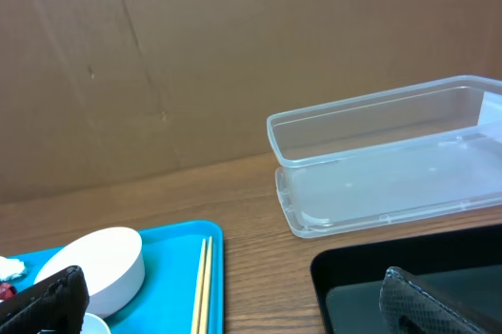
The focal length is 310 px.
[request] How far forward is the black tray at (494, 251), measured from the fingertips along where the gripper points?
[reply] Approximately 15.6 cm.
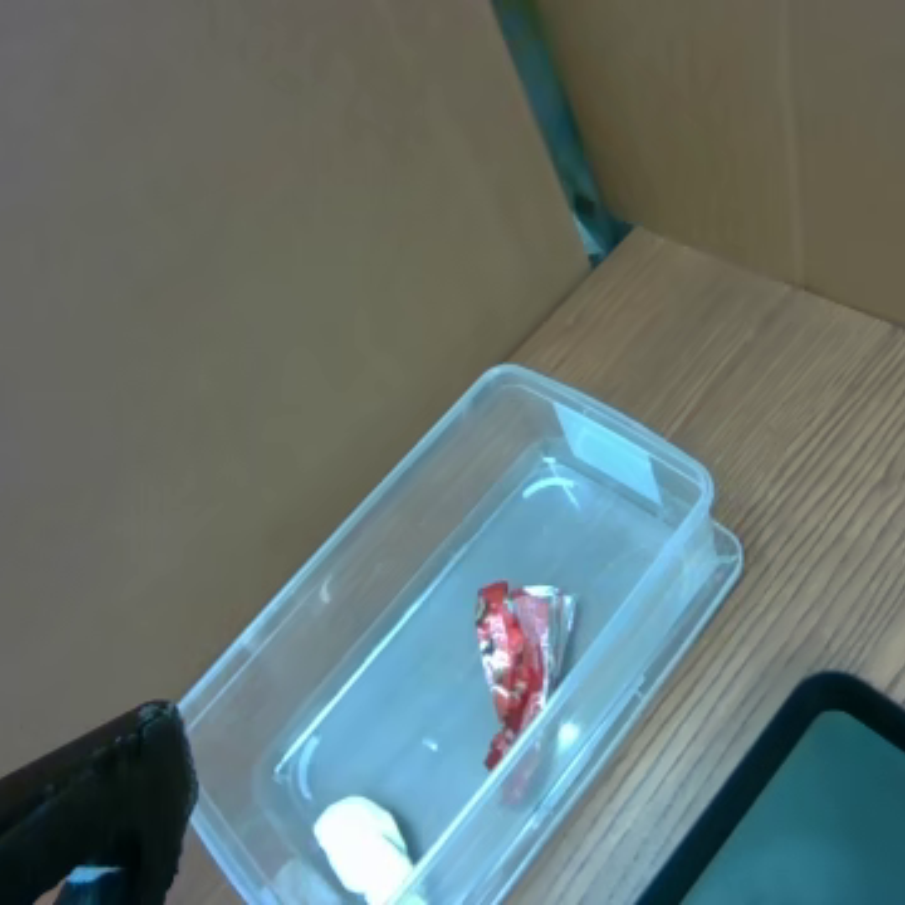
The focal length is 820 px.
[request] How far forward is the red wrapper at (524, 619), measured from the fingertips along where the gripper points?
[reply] Approximately 35.3 cm.
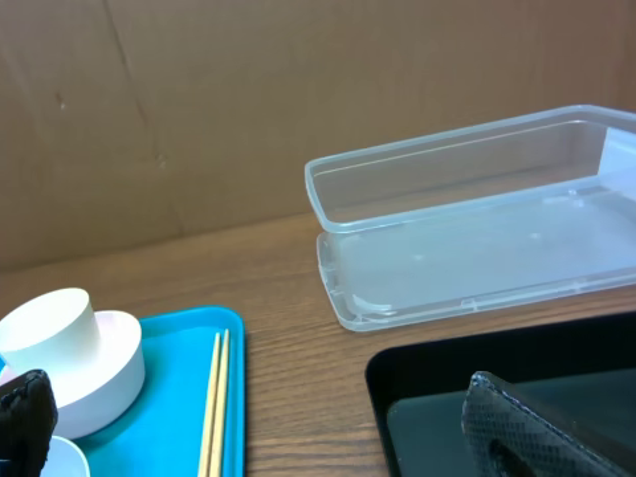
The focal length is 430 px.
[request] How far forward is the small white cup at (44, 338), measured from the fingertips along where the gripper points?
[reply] Approximately 17.9 cm.
